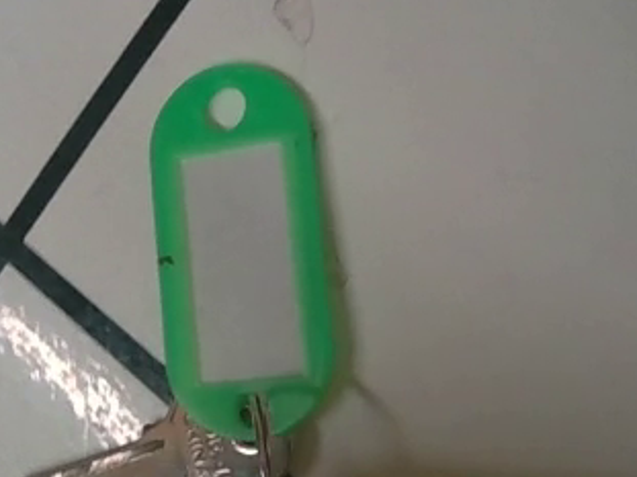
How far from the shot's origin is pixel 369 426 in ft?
0.33

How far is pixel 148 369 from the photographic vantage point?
0.11 m

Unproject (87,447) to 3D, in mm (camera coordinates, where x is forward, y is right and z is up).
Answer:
(109, -32, -29)

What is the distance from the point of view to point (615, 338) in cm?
9.7

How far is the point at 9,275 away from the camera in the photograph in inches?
4.47

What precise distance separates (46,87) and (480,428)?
76 mm

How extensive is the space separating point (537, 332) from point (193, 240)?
45 millimetres

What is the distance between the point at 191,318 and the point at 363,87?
38 mm

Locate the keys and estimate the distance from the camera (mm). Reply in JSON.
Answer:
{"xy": [193, 465], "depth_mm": 105}

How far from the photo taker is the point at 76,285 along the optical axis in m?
0.11

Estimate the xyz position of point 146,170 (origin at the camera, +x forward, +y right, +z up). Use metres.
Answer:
(0.110, -0.024, 0.009)

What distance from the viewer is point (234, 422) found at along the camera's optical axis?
0.342 feet

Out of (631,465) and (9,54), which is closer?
(631,465)

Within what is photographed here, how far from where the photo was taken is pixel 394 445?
10.1cm

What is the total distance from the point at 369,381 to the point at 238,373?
17mm

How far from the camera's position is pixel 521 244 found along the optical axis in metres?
0.10
